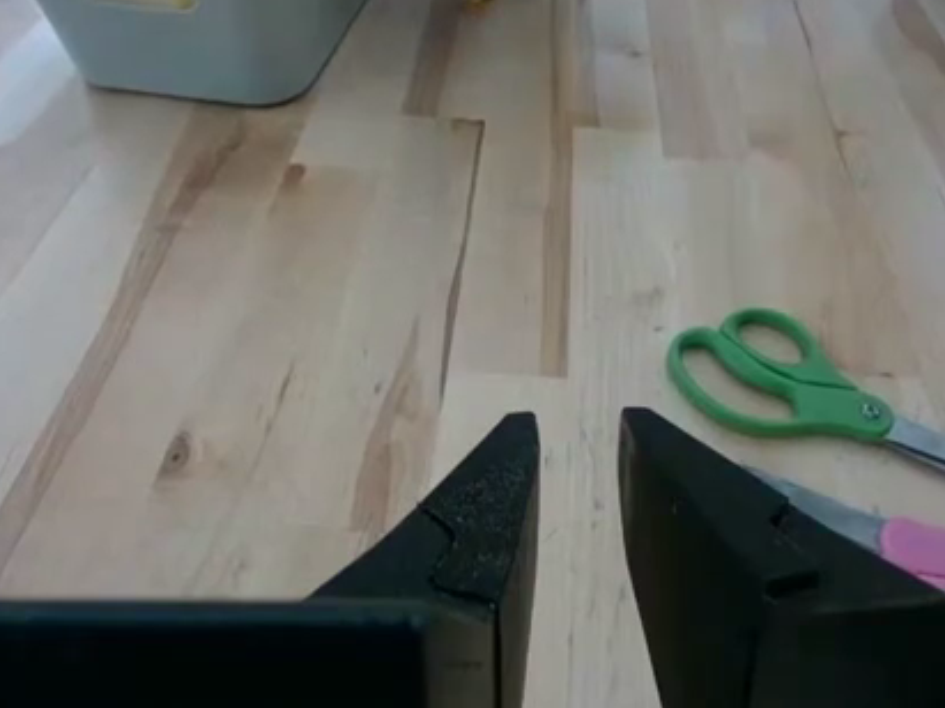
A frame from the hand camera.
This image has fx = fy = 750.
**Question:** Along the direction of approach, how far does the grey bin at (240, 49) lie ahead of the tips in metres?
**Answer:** The grey bin at (240, 49) is 0.266 meters ahead.

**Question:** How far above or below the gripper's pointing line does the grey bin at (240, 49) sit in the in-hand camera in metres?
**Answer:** Should be 0.052 meters up.

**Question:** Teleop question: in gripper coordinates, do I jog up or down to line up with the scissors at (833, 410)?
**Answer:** It's down.

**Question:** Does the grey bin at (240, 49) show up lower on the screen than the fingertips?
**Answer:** No.

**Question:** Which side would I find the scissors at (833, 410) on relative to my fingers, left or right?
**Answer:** right

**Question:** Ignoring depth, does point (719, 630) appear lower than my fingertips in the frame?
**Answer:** Yes.

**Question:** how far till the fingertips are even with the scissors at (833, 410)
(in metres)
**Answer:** Around 0.134 meters to go.

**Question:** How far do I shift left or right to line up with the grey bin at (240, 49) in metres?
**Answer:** For the grey bin at (240, 49): 0.136 meters left.

